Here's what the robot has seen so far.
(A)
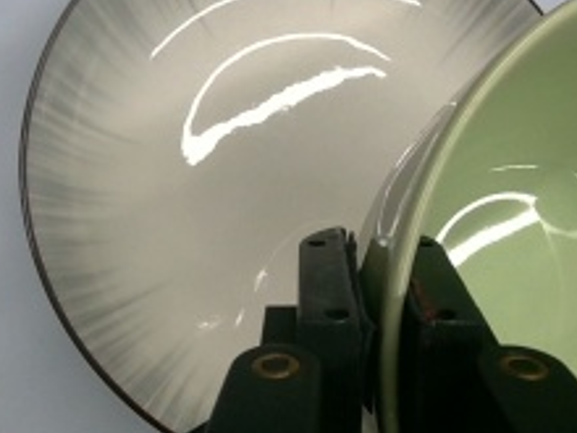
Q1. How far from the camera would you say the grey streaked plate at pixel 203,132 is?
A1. 23.7 centimetres.

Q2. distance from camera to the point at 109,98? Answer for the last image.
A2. 22.4 centimetres.

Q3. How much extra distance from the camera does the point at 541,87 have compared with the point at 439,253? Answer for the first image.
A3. 5.4 centimetres.

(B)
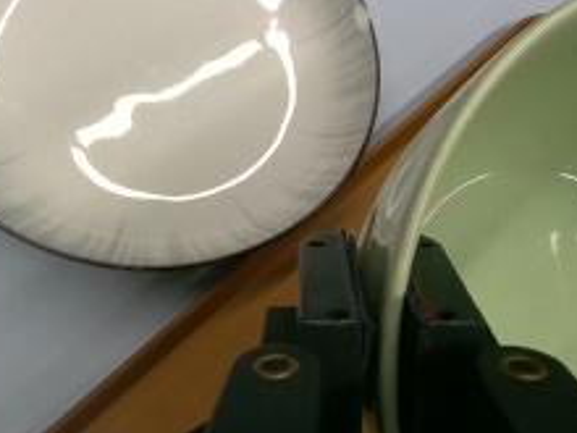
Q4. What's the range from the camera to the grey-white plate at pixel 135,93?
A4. 29.9 centimetres.

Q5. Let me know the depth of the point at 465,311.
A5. 8.2 centimetres.

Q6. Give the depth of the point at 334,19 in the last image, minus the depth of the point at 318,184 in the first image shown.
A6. 7.2 centimetres.

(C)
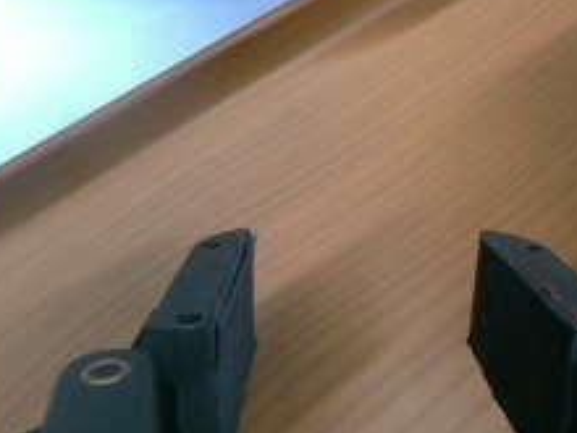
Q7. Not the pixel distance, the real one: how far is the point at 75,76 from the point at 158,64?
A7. 2.8 centimetres.

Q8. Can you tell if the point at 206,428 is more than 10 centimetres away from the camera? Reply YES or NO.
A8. NO.

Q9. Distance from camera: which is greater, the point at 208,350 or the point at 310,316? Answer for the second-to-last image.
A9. The point at 208,350.

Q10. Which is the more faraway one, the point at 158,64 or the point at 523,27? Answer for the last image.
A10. The point at 523,27.

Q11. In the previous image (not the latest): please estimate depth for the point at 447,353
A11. 7.9 centimetres.

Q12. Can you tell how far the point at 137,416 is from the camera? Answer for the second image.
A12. 23.8 centimetres.

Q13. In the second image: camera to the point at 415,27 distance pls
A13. 36.6 centimetres.

